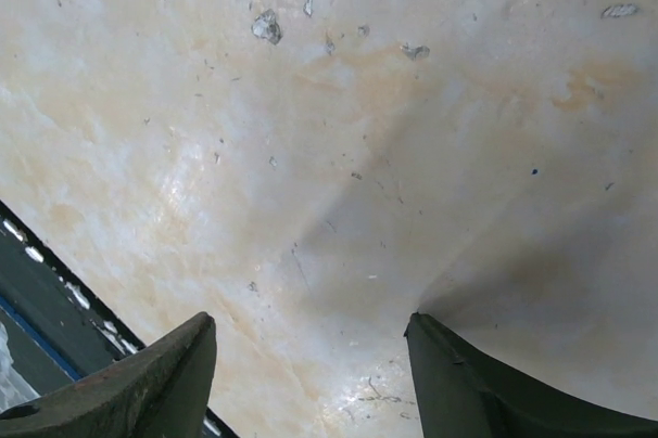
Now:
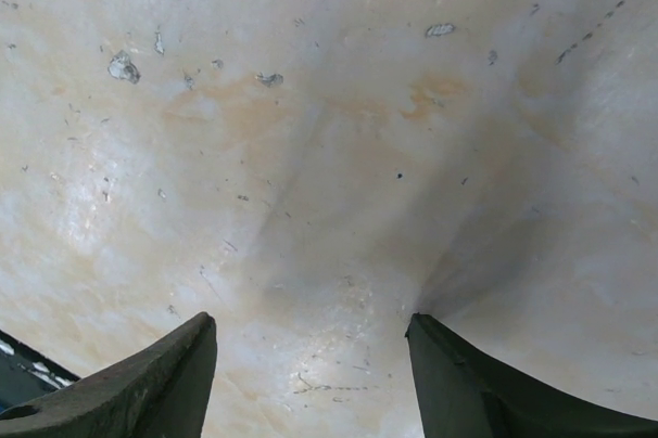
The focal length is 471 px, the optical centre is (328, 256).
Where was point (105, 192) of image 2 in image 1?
[217, 153]
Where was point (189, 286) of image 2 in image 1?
[277, 264]
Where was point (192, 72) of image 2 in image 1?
[336, 36]
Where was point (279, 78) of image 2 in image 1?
[425, 51]
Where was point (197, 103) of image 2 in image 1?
[332, 69]
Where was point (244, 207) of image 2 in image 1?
[355, 186]
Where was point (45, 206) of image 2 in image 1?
[155, 161]
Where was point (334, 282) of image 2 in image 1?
[433, 282]
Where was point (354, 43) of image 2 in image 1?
[516, 19]
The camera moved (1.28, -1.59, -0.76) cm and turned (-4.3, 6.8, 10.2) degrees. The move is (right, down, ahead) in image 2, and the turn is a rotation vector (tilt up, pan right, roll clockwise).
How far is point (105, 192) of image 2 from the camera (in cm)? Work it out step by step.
Match in image 1: (217, 153)
Lens distortion: small
With the camera's turn undone = (217, 153) rotated by (4.3, -6.8, -10.2) degrees = (133, 138)
Disparity in y = 138 − 192 = -54 px
Pixels from centre = 138 − 256 = -118 px
Depth = (focal length × move down − pixels from centre × move ahead) / disparity = (471 × (-1.59) − (-118) × (-0.76)) / (-54) = (-748.89 − 89.68) / (-54) = -838.57 / (-54) = 15.5 cm
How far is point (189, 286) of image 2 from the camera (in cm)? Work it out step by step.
Match in image 1: (277, 264)
Lens distortion: small
With the camera's turn undone = (277, 264) rotated by (4.3, -6.8, -10.2) degrees = (219, 243)
Disparity in y = 243 − 286 = -43 px
Pixels from centre = 243 − 256 = -13 px
Depth = (focal length × move down − pixels from centre × move ahead) / disparity = (471 × (-1.59) − (-13) × (-0.76)) / (-43) = (-748.89 − 9.88) / (-43) = -758.77 / (-43) = 17.6 cm
